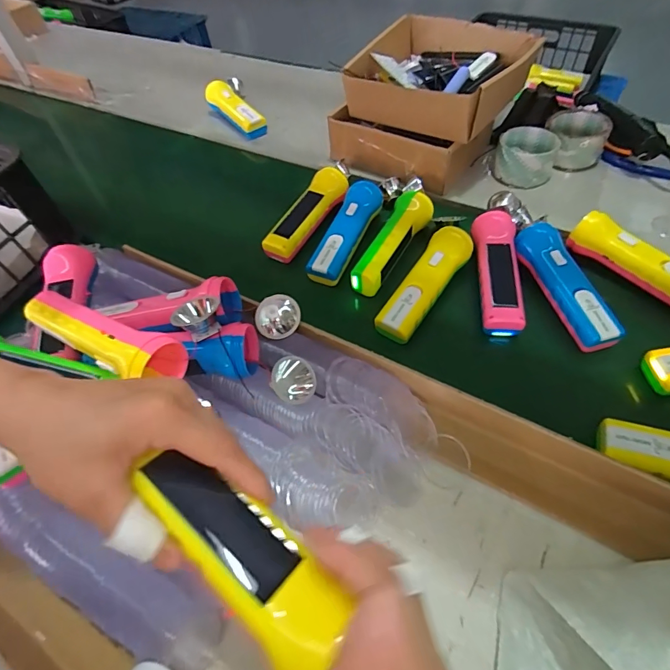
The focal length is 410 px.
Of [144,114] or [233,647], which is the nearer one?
[233,647]

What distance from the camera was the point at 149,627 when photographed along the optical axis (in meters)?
0.305

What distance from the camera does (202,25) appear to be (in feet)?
6.423

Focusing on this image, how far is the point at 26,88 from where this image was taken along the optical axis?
96.6 cm

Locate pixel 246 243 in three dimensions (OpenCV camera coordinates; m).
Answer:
(-0.193, -0.202, 0.907)

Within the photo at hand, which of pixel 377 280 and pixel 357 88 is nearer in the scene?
pixel 377 280

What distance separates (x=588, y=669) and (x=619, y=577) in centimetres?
6.7

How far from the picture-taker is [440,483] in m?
0.369

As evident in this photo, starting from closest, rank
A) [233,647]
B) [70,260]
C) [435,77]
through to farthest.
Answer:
[233,647] < [70,260] < [435,77]

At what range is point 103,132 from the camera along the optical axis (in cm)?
92.1

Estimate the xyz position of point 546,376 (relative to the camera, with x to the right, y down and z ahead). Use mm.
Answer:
(249, 48, 487)

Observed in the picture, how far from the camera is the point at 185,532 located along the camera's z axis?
20.9 cm

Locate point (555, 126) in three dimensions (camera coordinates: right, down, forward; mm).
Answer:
(349, -330, 642)

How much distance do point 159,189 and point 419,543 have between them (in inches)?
35.86

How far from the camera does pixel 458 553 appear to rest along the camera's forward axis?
0.340 meters

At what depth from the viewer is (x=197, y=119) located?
2.608ft

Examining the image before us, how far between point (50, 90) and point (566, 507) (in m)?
1.237

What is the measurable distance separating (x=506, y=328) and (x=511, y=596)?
0.813 feet

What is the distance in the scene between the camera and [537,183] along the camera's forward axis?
59.4 centimetres

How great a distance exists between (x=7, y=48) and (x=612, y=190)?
49.51 inches

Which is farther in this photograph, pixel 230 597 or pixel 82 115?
pixel 82 115

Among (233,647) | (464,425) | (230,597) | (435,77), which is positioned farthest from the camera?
(435,77)

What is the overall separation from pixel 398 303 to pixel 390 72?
40.7 centimetres
